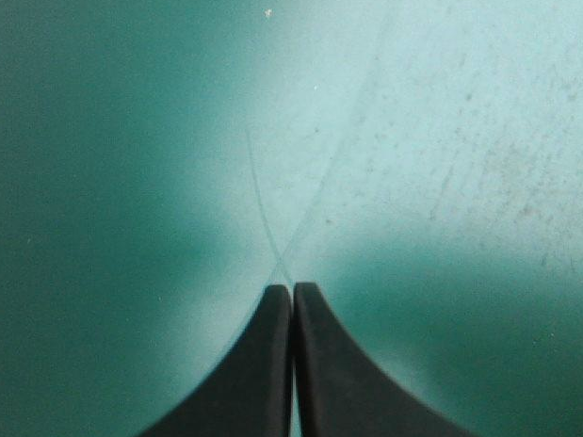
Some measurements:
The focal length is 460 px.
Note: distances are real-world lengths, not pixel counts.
The distance separating the spot at (427, 379) and the spot at (246, 158) is roughly 0.166 meters.
The spot at (439, 220) and the spot at (102, 35) sit about 0.210 meters from each other.
As far as I can tell, the spot at (427, 379) is 0.279 meters from the camera.
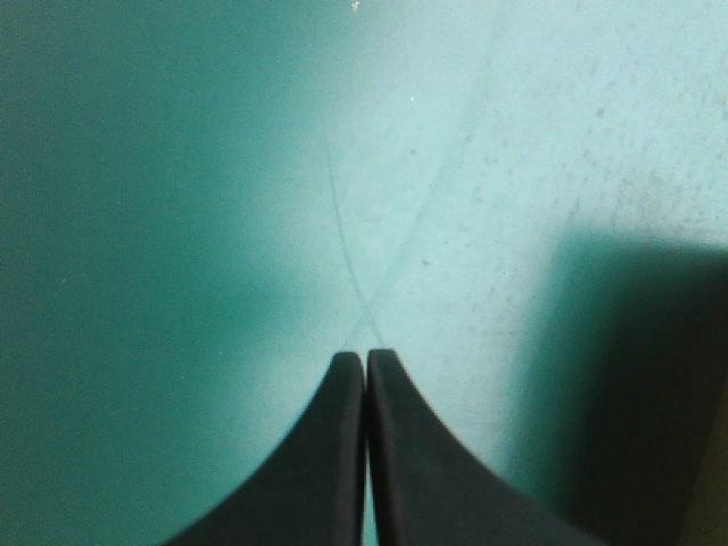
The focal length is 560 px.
The distance separating the spot at (334, 513) and the spot at (272, 29) is roughly 0.218 meters.
The spot at (99, 122) and the spot at (571, 34) sit about 0.217 meters from each other.
As far as I can tell, the spot at (432, 364) is 0.258 meters from the camera.
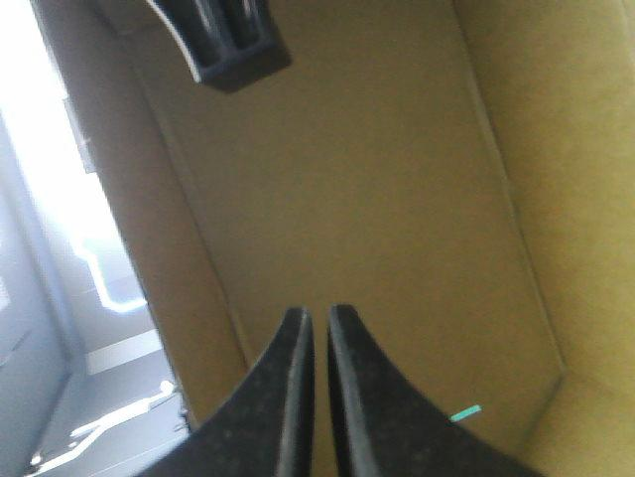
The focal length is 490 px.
The distance separating the spot at (416, 453) and the spot at (272, 374) is roughly 0.031 meters.
The spot at (399, 440) and the spot at (226, 444) sit about 0.023 meters from each other.
As far as I can tell, the spot at (272, 374) is 0.086 meters from the camera.
